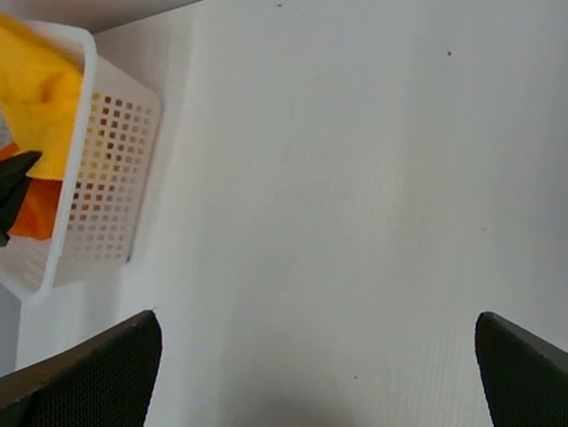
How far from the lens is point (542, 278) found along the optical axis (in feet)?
1.047

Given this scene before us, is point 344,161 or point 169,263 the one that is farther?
point 169,263

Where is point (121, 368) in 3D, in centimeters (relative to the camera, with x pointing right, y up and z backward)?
(-3.7, -3.5, -12.0)

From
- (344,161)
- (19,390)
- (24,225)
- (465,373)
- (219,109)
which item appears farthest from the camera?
(24,225)

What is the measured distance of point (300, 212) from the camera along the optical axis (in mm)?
453

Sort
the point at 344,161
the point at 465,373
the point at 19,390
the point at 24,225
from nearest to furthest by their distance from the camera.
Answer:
the point at 19,390, the point at 465,373, the point at 344,161, the point at 24,225

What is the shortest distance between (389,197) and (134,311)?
0.338 m

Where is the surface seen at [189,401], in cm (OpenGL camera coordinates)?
(-9.4, -18.5, -52.2)

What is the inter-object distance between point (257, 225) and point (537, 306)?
249 millimetres

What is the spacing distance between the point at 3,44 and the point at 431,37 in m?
0.426

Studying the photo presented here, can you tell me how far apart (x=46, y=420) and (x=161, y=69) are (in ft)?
1.827

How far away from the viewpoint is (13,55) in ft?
1.848

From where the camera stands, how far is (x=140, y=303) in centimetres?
59.1

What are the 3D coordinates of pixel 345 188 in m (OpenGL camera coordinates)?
(0.048, 0.020, -0.426)

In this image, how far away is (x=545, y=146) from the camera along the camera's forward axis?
32.9cm

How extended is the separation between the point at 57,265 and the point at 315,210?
0.828 feet

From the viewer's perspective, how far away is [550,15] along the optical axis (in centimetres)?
33.7

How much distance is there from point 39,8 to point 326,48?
1.316ft

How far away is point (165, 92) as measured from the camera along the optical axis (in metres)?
0.596

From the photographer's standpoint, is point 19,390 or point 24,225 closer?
point 19,390

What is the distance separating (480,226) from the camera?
1.145 ft

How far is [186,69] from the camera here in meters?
0.576
